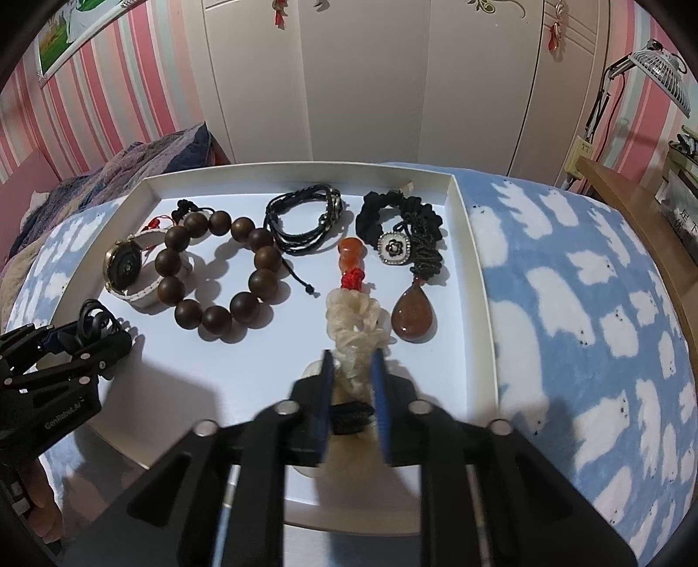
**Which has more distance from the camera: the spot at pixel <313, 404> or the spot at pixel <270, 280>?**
The spot at pixel <270, 280>

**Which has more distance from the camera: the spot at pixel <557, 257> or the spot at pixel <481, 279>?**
The spot at pixel <557, 257>

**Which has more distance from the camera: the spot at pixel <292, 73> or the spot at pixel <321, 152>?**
The spot at pixel <321, 152>

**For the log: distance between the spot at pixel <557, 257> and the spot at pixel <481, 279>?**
About 12.3 cm

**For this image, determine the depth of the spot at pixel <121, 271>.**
About 15.3 cm

